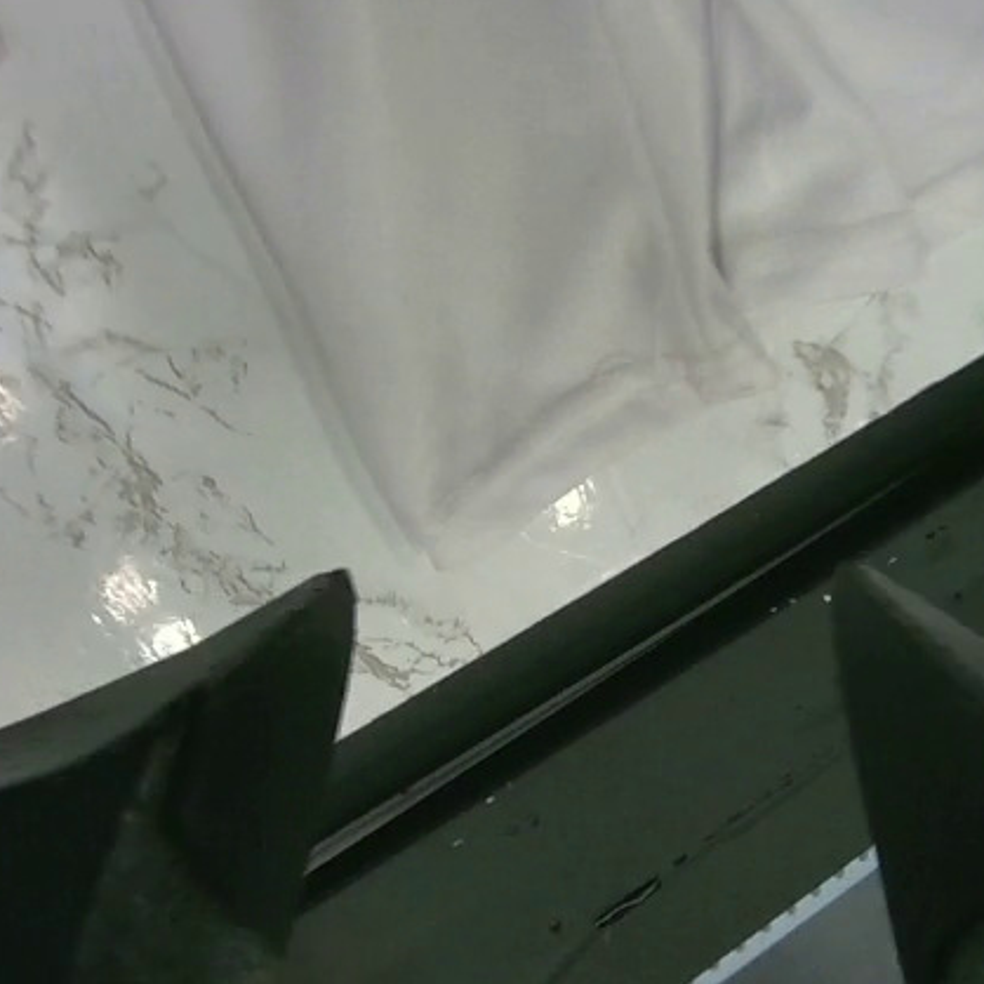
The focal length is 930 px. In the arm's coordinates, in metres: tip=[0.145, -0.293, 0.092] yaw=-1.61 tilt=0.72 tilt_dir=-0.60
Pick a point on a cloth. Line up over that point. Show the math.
Cloth: pixel (509, 135)
Where the gripper would land: (448, 469)
Offset right in the image ≈ 0.017 m
Offset up in the image ≈ 0.076 m
Image right, in the arm's axes = (cos(yaw), sin(yaw)) = (cos(-1.61), sin(-1.61)) = (-0.039, -0.999)
Image up, in the arm's axes = (-sin(yaw), cos(yaw)) = (0.999, -0.039)
Move = offset right × image right + offset up × image up = 0.017 × (-0.039, -0.999) + 0.076 × (0.999, -0.039) = (0.075, -0.020) m
Goal = tip + move = (0.145, -0.293) + (0.075, -0.020) = (0.220, -0.313) m
Length of the move = √(0.075² + (-0.020)²) = 0.078 m
Lined up already (within 0.02 m)? 0.078 ≥ 0.02, so no
